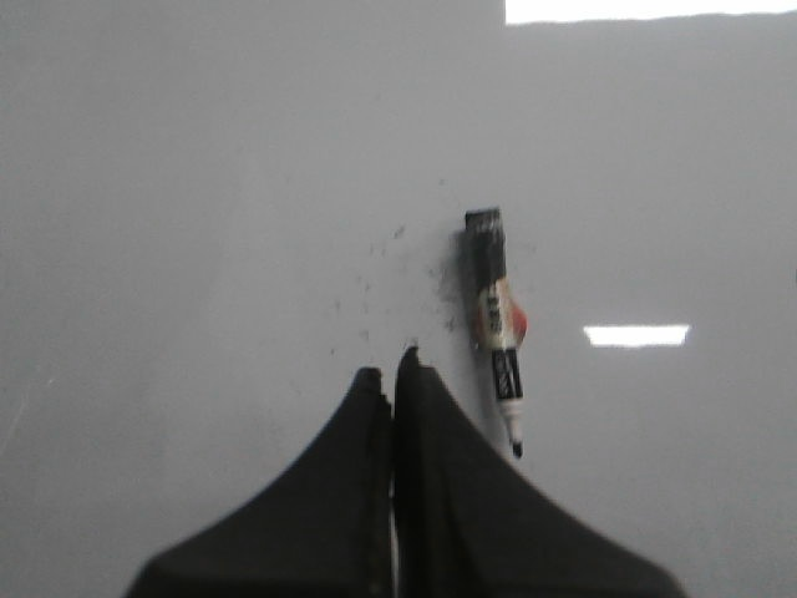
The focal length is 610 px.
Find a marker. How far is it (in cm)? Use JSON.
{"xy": [499, 317], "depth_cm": 32.9}
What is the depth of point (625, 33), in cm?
39.2
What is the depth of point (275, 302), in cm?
38.2
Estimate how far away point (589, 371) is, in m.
0.355
